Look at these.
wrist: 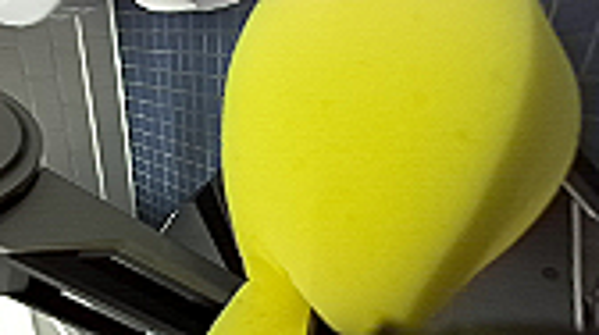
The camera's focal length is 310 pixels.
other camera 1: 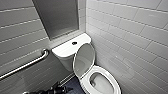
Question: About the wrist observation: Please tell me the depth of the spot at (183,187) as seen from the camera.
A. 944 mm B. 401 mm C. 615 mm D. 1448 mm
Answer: A

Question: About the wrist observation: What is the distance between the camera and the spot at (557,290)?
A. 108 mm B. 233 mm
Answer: B

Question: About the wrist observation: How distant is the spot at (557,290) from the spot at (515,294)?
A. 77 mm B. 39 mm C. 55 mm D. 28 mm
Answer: D

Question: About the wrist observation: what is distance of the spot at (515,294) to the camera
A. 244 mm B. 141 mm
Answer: A

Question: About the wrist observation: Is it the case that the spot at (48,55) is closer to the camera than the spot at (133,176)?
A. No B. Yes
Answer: B

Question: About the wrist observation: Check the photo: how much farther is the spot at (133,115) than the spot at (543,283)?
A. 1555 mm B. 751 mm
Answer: B

